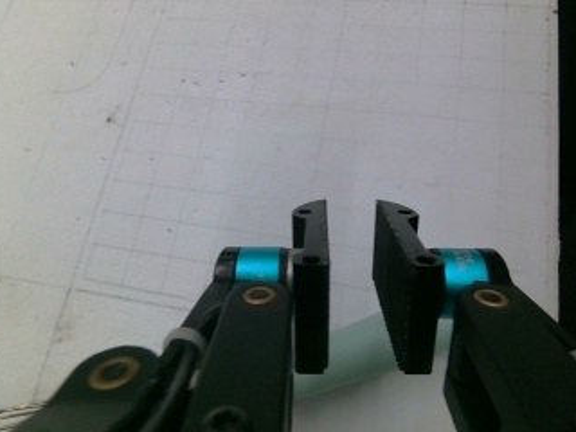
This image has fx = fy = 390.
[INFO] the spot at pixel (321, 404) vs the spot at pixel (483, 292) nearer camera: the spot at pixel (483, 292)
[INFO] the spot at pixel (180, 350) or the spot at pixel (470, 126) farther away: the spot at pixel (470, 126)
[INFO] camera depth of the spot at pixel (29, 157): 25.6 cm
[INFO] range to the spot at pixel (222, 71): 24.7 cm
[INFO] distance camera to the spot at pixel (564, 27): 32.9 cm
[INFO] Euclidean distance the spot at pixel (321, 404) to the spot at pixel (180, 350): 13.6 cm
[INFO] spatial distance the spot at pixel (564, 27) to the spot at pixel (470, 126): 22.6 cm
